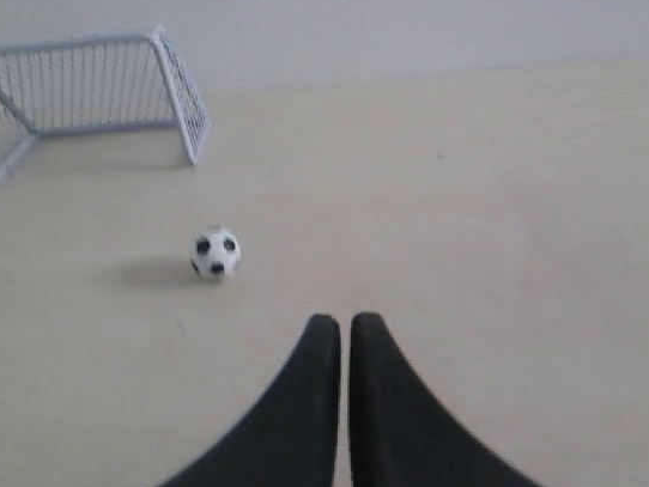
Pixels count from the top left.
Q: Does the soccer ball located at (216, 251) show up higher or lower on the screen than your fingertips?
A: higher
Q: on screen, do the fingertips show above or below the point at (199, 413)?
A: above
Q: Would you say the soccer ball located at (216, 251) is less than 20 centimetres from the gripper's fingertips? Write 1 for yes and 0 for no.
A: 0
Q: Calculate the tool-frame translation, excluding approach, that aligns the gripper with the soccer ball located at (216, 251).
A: left: 9.0 centimetres / down: 10.8 centimetres
